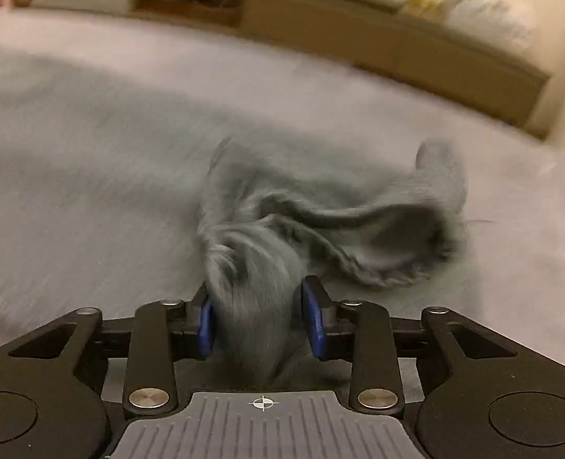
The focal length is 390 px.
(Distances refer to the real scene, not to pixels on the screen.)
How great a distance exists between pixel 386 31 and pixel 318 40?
0.795 ft

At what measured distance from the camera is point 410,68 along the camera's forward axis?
1245mm

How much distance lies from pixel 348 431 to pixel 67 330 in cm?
6.6

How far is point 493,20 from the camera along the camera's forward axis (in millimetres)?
1240

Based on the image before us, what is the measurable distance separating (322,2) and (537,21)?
97.9 cm

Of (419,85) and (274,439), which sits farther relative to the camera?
(419,85)

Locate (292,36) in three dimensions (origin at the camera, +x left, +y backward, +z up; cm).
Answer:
(-4.0, -126.4, 68.1)

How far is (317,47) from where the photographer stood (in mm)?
1275

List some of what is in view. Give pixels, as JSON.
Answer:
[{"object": "trousers", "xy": [26, 162]}]

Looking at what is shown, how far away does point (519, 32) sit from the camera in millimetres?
1243

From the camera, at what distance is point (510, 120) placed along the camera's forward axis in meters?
1.266

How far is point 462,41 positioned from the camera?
1152mm

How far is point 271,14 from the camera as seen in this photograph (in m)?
1.225

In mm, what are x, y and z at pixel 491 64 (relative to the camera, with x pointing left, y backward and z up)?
(-742, -1150, 570)

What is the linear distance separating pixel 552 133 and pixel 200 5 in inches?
62.80

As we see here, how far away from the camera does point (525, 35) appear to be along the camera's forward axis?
124.4 centimetres
